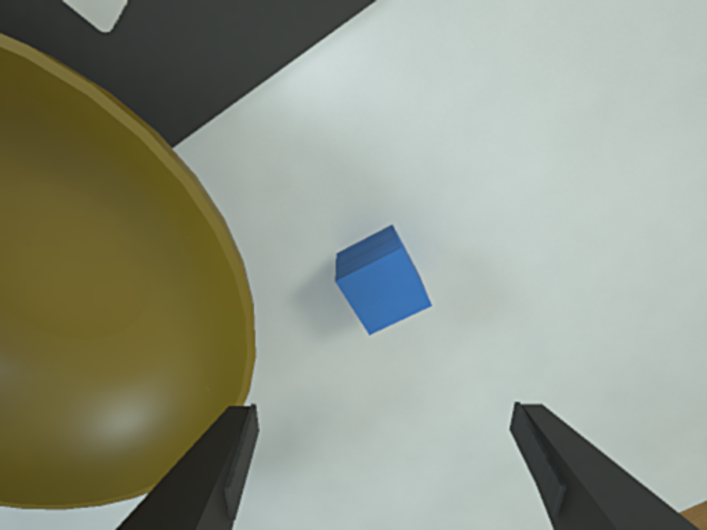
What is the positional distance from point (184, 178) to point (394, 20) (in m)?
0.094

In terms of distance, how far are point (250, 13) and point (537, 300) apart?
0.563 ft

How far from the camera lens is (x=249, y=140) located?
0.158m

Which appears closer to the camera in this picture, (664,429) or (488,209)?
(488,209)

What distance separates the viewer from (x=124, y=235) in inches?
6.52

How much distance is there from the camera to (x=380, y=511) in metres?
0.252

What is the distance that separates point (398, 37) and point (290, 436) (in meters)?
0.204

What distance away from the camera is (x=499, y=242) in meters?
0.178

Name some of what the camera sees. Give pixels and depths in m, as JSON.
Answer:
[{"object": "bowl", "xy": [105, 296], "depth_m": 0.177}, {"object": "cube", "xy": [380, 280], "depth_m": 0.153}]

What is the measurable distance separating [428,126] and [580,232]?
3.35 inches

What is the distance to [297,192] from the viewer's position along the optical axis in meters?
0.167

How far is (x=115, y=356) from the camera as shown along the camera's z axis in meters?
0.189

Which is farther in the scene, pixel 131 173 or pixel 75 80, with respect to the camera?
pixel 131 173

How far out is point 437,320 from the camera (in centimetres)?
19.4

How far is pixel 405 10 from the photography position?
0.462 ft

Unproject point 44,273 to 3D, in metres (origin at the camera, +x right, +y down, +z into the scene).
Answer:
(-0.134, 0.004, 0.172)

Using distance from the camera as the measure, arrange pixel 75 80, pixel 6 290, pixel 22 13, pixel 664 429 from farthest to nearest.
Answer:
1. pixel 664 429
2. pixel 6 290
3. pixel 22 13
4. pixel 75 80

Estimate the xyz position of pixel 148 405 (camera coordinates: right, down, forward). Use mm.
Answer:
(-96, 66, 185)
